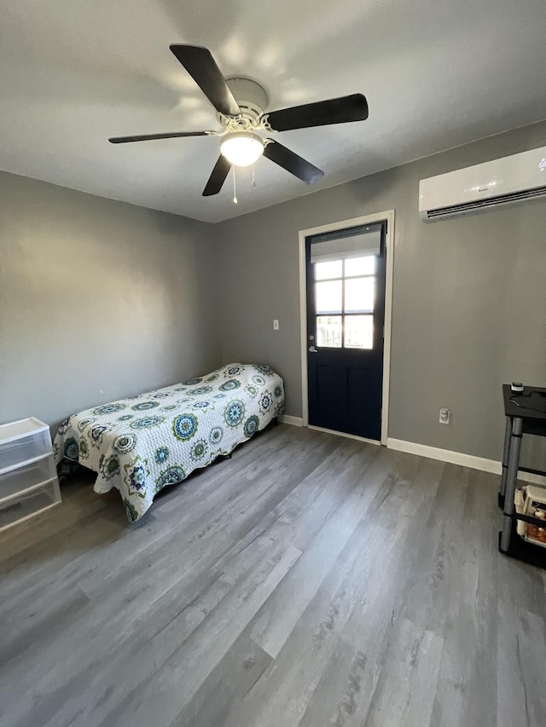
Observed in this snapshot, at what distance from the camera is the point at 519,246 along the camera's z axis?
2.02m

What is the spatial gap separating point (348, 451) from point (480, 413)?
1.10m

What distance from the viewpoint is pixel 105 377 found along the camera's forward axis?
2777mm

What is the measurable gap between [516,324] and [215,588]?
2.51m

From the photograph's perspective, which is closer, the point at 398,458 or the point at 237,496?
the point at 237,496

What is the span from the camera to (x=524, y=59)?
1362 millimetres

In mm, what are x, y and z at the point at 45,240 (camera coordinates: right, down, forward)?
(-1781, -962, 2336)

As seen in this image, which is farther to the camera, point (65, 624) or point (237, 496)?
point (237, 496)

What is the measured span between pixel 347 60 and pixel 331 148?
72 cm

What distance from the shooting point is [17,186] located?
2.18 metres

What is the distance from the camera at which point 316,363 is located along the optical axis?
3127 millimetres

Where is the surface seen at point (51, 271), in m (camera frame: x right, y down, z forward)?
(-1.77, -0.74, 2.39)

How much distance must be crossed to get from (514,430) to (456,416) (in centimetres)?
89

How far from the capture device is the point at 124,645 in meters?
1.25

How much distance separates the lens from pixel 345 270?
2775 mm

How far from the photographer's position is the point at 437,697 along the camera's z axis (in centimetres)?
104

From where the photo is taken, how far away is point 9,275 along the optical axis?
86.2 inches

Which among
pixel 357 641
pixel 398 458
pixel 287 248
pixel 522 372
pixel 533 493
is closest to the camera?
pixel 357 641

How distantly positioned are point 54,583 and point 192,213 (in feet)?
10.7

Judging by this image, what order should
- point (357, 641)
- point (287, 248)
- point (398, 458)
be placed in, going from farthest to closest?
1. point (287, 248)
2. point (398, 458)
3. point (357, 641)

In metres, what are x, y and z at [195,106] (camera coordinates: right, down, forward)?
(-0.40, -1.34, 1.56)

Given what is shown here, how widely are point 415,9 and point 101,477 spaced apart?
9.15ft
